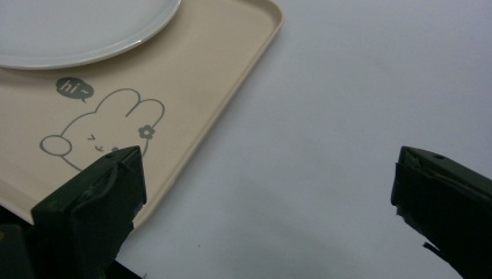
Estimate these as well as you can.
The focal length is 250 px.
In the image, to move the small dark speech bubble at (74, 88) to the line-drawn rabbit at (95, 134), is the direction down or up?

down

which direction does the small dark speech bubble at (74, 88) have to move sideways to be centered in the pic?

right

